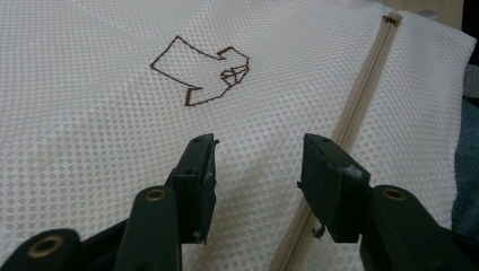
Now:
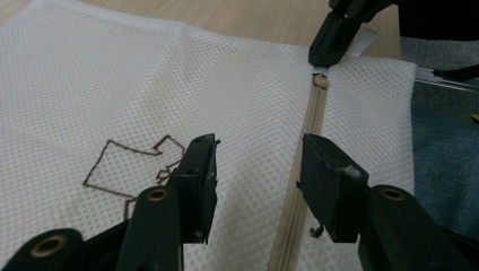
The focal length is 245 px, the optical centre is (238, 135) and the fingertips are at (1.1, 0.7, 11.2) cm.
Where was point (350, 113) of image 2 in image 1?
[414, 56]
